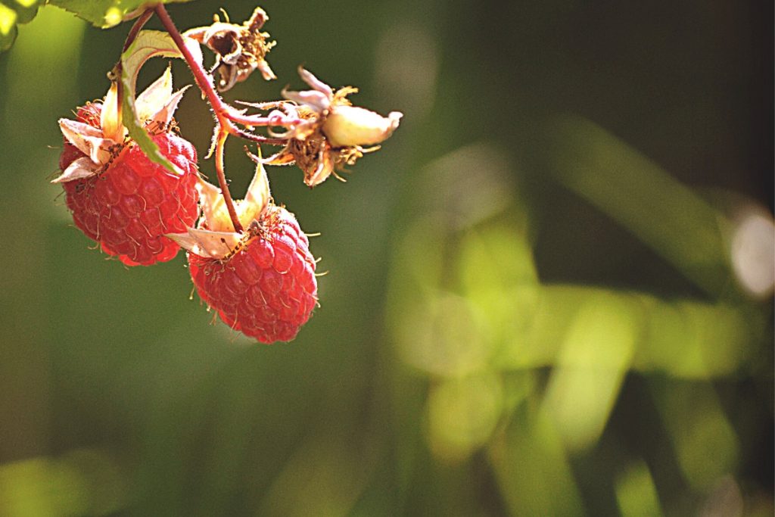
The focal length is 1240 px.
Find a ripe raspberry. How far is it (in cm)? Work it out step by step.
Location: (128, 185)
Endpoints: (89, 104), (165, 260)
Apparent span = √((165 − 89)² + (260 − 104)²) = 174 px
Actual span ≈ 2.2 cm
Depth = focal length × actual span / apparent span = 1240 × 2.2 / 174 = 15.7 cm
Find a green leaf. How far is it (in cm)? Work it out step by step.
Location: (129, 79)
Endpoints: (149, 157), (152, 30)
Apparent span = √((152 − 149)² + (157 − 30)²) = 127 px
Actual span ≈ 1.5 cm
Depth = focal length × actual span / apparent span = 1240 × 1.5 / 127 = 14.6 cm
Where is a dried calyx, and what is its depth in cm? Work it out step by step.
Location: (327, 129)
Endpoints: (251, 156), (401, 116)
Apparent span = √((401 − 251)² + (156 − 116)²) = 155 px
Actual span ≈ 1.8 cm
Depth = focal length × actual span / apparent span = 1240 × 1.8 / 155 = 14.4 cm
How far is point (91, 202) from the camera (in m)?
0.159
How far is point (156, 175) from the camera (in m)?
0.159
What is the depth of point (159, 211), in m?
0.159
